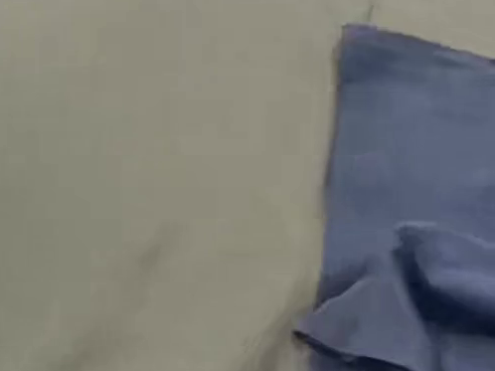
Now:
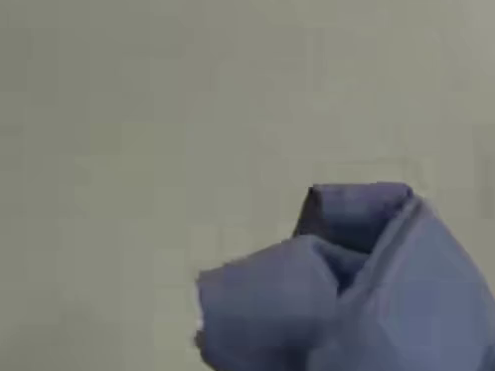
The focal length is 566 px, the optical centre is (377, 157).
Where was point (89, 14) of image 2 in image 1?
out of view
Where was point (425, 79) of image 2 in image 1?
[273, 23]
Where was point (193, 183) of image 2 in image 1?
[33, 228]
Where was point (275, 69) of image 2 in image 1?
[108, 90]
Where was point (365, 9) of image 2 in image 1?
out of view
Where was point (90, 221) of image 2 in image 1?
out of view
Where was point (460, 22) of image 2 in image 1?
out of view
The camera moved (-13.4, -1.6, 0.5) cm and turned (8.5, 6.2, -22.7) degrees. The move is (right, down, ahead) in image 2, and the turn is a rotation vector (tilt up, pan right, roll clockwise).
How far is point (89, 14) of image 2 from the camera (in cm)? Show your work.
Same point in image 1: out of view, so can't triangulate
Depth by eye ≈ 27.2 cm
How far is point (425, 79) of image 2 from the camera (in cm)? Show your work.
Same point in image 1: (273, 23)
Lens distortion: small
Without the rotation = (273, 23) rotated by (-8.5, -6.2, 22.7) degrees = (257, 64)
Parallax in x = 257 - 425 = -168 px
Pixels from centre = 257 - 377 = -120 px
Depth = (focal length × move right - pixels from centre × move ahead) / parallax = (566 × (-13.4) - (-120) × 0.5) / (-168) = (-7584.4 - (-60)) / (-168) = -7524.4 / (-168) = 44.8 cm
